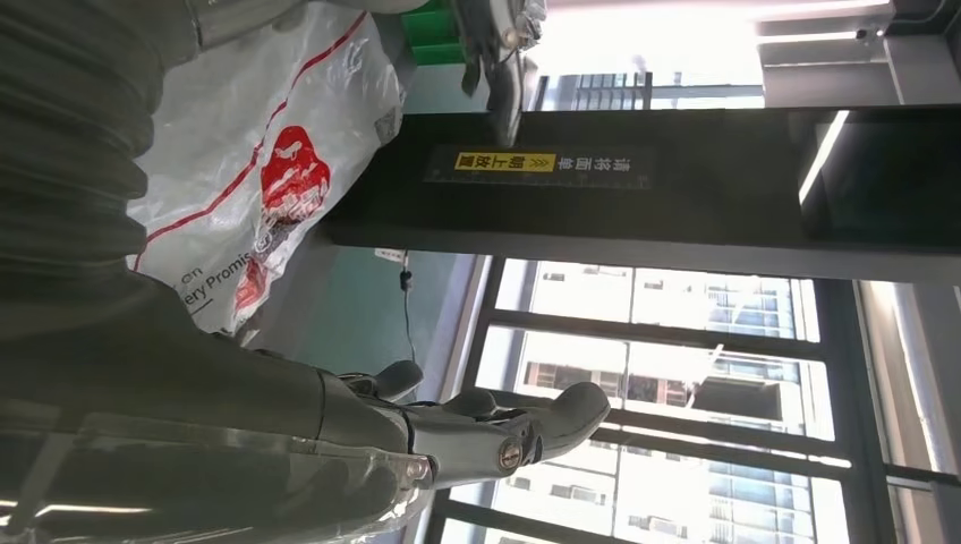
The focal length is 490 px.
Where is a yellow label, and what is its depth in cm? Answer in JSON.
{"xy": [472, 161], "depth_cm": 45.3}
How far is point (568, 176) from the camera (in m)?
0.418
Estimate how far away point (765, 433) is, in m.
2.519
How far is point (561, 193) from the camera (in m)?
0.412
